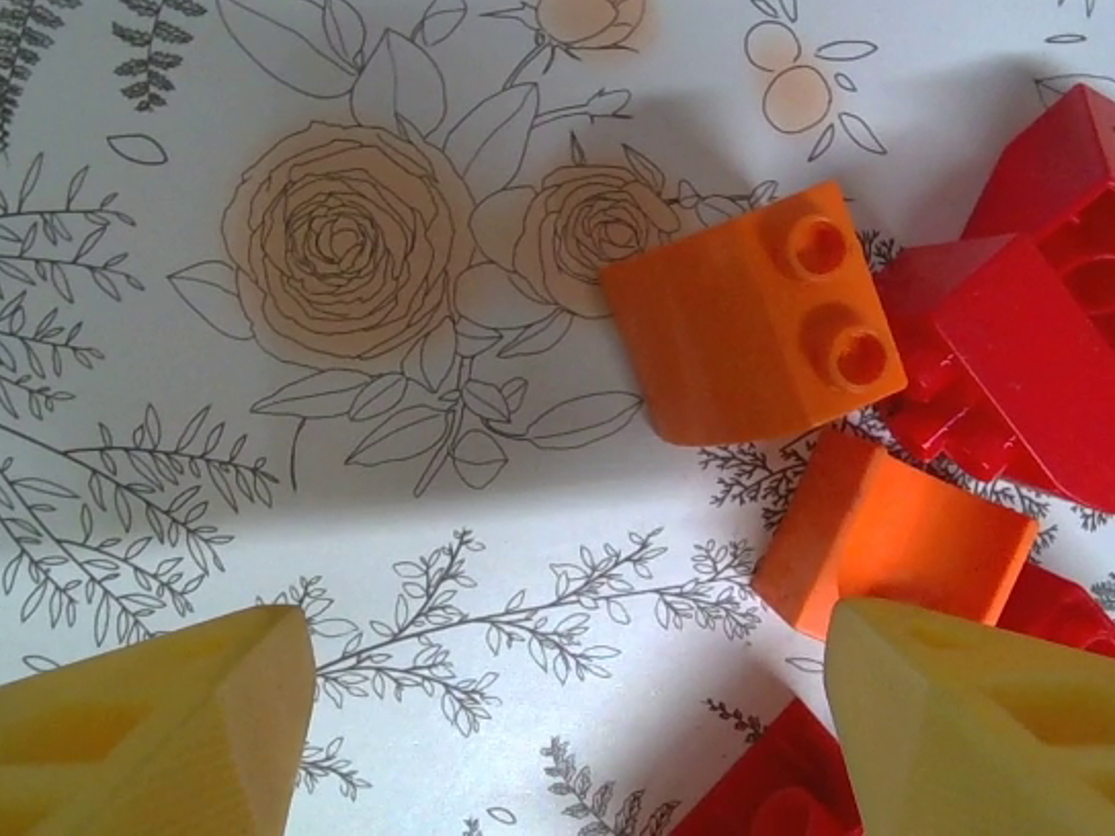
the orange plastic brick at (753, 328) - width:
0.04 metres
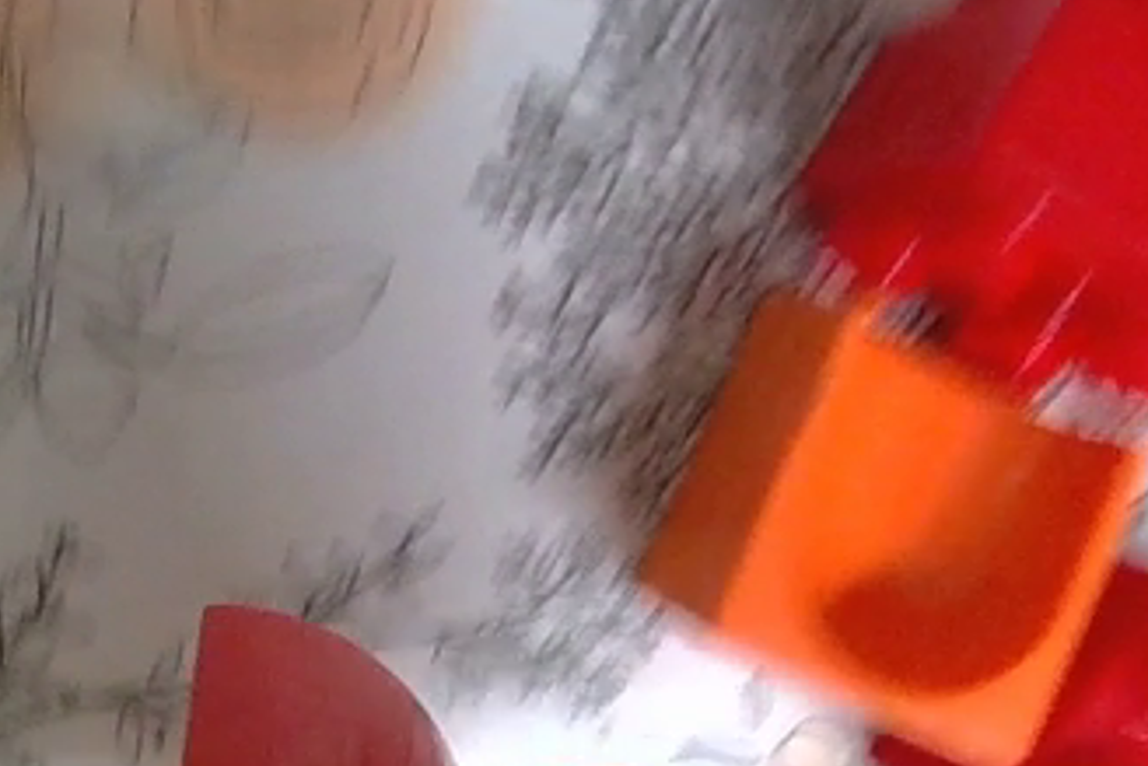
the orange lego at (876, 526) - width:
0.04 metres
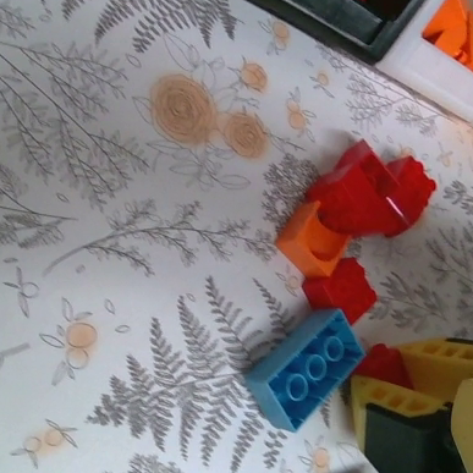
the blue lego at (303, 369) - width:
0.04 metres
